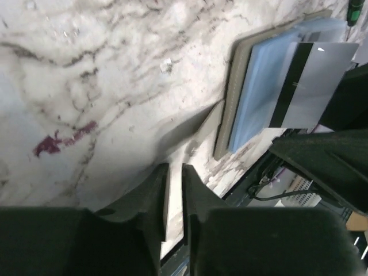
[request] How far is the holder at <253, 86> from my fingertips?
[reply] Something like 7.9cm.
